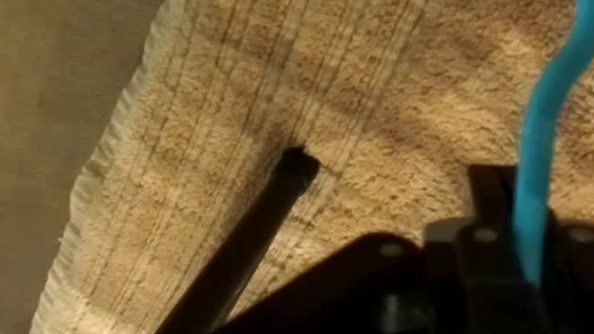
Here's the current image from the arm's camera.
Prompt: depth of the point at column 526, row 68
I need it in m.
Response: 0.217

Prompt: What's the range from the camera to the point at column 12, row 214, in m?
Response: 1.777

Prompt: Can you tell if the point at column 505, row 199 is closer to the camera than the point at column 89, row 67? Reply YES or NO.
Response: YES.

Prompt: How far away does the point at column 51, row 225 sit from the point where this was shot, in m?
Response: 1.745

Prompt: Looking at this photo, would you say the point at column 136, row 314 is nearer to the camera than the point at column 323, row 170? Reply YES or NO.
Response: NO.

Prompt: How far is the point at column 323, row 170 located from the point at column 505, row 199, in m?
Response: 0.134

